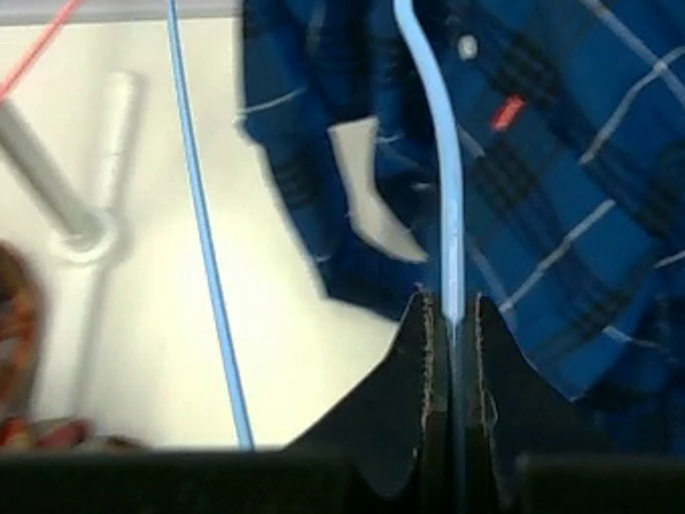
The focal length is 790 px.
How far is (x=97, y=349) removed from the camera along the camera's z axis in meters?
0.699

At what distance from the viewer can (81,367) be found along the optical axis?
0.684 m

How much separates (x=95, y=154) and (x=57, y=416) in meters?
0.255

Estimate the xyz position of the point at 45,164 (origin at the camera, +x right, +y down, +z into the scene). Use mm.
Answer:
(-219, -70, 625)

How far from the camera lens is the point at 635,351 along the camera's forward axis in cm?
43.9

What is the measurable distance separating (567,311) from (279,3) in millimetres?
265

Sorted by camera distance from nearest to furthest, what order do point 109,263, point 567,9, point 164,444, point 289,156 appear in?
point 567,9
point 289,156
point 164,444
point 109,263

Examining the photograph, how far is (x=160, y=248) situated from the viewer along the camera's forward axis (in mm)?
737

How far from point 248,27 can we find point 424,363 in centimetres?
44.6

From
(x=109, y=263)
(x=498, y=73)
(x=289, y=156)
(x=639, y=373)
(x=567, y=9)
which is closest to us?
(x=567, y=9)

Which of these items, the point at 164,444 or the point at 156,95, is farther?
the point at 156,95

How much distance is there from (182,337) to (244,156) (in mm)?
186

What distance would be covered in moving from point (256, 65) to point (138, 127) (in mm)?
312

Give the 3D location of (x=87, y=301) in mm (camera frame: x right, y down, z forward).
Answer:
(-211, 36, 704)

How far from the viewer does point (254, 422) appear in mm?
651

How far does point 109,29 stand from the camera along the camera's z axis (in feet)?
2.879

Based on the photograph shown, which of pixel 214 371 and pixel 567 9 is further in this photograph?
pixel 214 371

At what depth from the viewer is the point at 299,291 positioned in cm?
69.9

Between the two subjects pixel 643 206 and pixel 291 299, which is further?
pixel 291 299

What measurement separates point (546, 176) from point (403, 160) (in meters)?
0.150

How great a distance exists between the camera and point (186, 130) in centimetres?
78.3

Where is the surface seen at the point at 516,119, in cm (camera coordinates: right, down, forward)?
(9.2, -7.2, 40.6)

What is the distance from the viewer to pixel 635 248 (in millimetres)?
383
